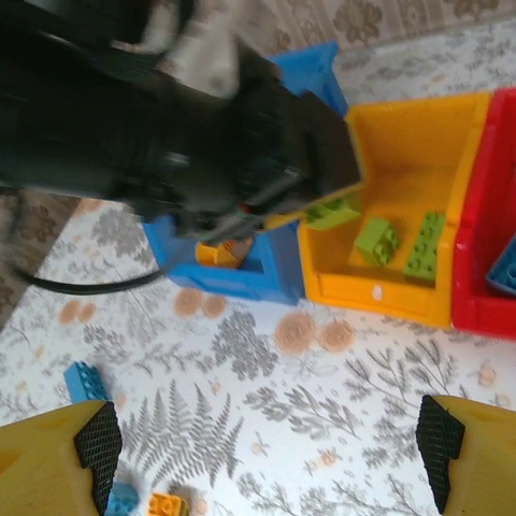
From the camera's viewpoint, would 'go right of the green lego located at x=421, y=268' be a good hint for finding the blue brick located at x=84, y=384? Answer: no
Which vertical edge of the picture, right or left, is furthest from the yellow bin located at x=416, y=145? Answer: left
If the gripper were directly over the blue brick located at x=84, y=384 but should be over the green lego located at x=421, y=268, which way should it shift to correct the error, left or right? Answer: right
